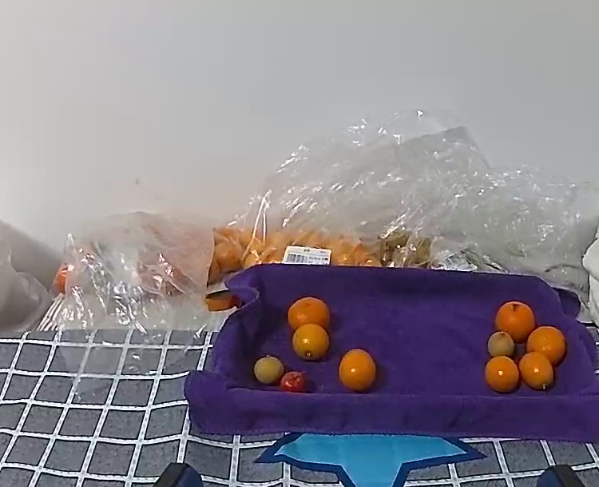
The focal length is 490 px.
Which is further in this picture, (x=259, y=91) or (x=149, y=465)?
(x=259, y=91)

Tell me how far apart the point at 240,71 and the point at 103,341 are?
36.2cm

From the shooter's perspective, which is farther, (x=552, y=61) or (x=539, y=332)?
(x=552, y=61)

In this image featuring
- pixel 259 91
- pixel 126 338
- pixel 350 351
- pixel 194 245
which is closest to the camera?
pixel 350 351

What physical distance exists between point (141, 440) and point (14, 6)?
603mm

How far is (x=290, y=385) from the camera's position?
1.305 ft

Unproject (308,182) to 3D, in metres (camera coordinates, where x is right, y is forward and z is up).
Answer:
(0.010, 0.613, 0.076)

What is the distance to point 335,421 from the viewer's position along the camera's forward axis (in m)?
0.37

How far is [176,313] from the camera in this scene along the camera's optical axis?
510 mm

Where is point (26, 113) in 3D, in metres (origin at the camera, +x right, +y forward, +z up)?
(-0.397, 0.621, 0.204)

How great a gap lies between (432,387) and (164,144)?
464 mm

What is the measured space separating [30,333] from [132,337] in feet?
0.42

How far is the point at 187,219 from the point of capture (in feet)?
2.26

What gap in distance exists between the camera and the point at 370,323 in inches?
19.70

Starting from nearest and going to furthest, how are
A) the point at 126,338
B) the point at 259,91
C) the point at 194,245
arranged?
the point at 126,338 → the point at 194,245 → the point at 259,91

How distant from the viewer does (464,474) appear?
12.92 inches

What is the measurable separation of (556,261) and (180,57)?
1.838ft

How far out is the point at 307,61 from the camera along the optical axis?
59.8 cm

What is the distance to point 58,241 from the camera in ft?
2.31

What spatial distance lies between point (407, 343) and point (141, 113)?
17.83 inches

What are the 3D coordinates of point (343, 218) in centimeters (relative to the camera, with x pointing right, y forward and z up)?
(5.5, 62.1, 3.1)

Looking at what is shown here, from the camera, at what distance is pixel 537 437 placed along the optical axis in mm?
350
